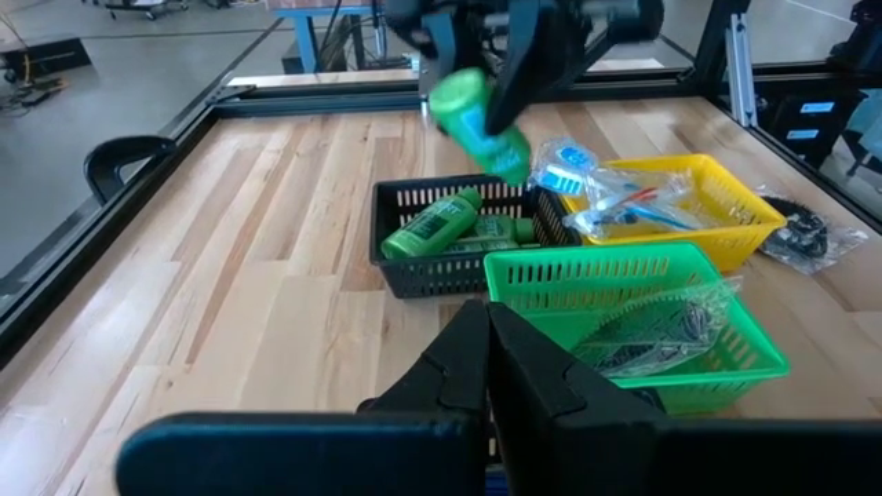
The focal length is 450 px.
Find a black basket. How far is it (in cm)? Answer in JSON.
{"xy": [438, 274], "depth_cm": 34.6}
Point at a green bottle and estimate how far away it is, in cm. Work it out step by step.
Position in the image: (423, 236)
Edge pixels: (421, 211), (447, 244)
Apparent size = sqrt((447 - 421)^2 + (244 - 211)^2) = 42 px
True size ≈ 3.5 cm
Depth = focal length * true size / apparent size = 450 * 3.5 / 42 = 37.5 cm
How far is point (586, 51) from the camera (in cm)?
28.3
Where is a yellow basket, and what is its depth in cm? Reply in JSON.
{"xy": [726, 199], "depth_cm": 38.9}
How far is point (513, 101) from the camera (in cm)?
27.4
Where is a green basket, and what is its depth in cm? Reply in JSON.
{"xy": [556, 283], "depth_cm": 33.1}
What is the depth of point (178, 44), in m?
4.193
